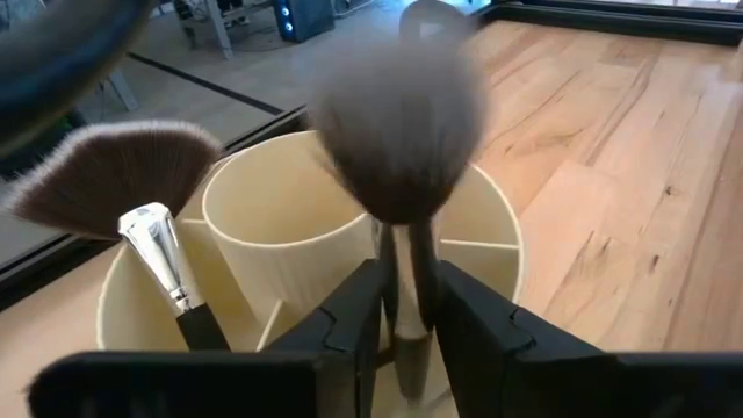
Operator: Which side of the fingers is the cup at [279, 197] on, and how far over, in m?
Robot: left by 0.047 meters
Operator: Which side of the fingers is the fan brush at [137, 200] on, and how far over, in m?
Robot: left by 0.106 meters
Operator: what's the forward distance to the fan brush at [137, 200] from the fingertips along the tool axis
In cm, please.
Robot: 4.7 centimeters
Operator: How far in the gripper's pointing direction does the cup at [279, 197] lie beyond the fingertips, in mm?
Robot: 41 millimeters
